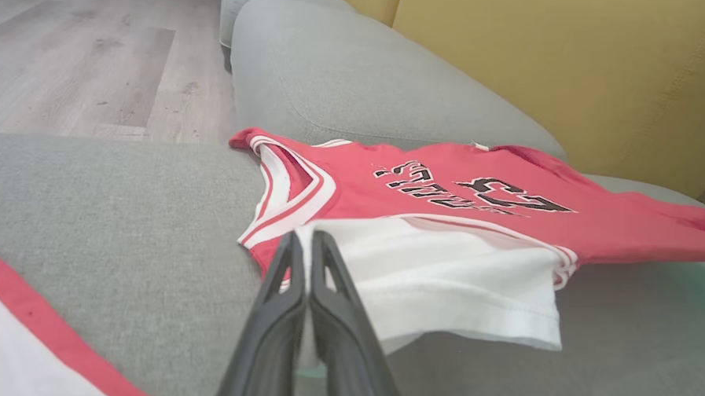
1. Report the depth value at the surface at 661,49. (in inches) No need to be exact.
Around 27 inches.
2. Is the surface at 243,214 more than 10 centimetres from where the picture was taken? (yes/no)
yes
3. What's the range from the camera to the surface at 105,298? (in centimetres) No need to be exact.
About 18 centimetres from the camera.
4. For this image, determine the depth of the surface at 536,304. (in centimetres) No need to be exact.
Approximately 15 centimetres.
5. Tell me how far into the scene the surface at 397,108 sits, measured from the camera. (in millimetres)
It's 648 millimetres away.
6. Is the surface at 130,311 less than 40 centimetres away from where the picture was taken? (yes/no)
yes
